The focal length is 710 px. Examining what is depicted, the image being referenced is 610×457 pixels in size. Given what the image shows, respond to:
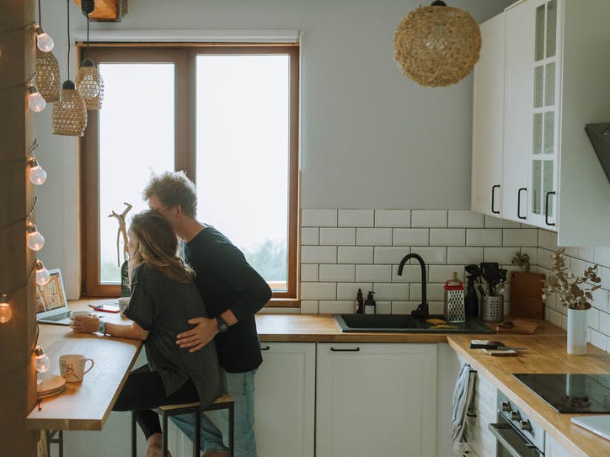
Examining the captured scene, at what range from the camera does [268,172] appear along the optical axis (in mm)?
4207

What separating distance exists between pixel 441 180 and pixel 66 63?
222 cm

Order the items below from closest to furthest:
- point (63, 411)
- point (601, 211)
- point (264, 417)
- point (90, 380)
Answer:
point (63, 411) < point (90, 380) < point (601, 211) < point (264, 417)

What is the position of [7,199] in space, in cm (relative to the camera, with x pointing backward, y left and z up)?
(-168, 73, 7)

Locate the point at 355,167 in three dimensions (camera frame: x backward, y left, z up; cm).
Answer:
(-411, -28, 35)

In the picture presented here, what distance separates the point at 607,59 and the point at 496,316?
153cm

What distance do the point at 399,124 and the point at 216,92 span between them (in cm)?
107

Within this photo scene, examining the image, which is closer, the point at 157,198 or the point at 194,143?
the point at 157,198

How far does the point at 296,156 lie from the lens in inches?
165

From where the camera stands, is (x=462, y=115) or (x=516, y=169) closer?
(x=516, y=169)

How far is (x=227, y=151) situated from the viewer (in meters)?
4.16

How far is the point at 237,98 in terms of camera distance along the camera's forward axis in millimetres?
4144

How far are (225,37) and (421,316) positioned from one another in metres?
1.91

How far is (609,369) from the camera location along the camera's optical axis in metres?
3.12

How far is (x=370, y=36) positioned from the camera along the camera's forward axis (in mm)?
4051

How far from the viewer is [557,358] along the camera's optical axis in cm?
326

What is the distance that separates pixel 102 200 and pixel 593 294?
8.73ft

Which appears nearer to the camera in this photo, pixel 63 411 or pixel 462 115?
pixel 63 411

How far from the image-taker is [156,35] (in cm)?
393

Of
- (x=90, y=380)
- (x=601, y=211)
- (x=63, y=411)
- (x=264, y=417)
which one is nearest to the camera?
(x=63, y=411)

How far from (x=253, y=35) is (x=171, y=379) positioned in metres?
2.05

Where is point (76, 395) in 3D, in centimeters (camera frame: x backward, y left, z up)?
(-209, 69, -51)

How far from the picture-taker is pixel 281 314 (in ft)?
13.5
